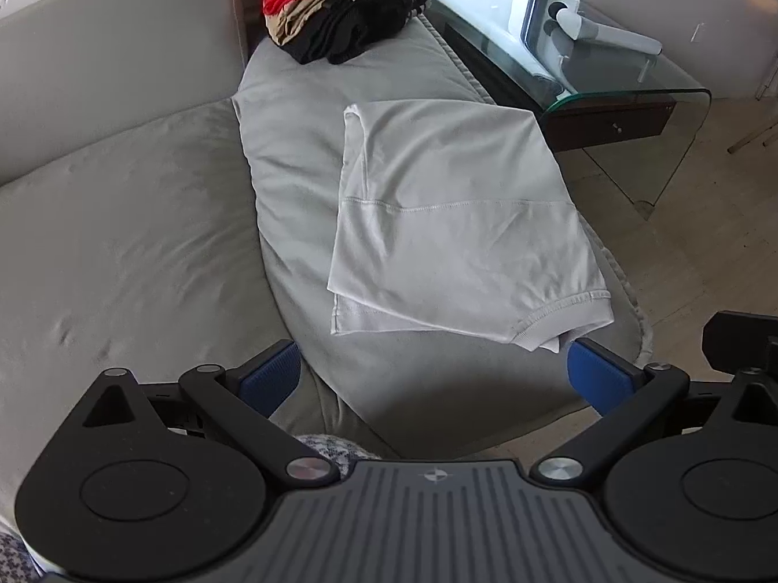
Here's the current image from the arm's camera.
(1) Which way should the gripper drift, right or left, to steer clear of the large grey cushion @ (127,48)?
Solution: Right.
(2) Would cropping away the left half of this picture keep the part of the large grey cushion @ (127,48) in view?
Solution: No.
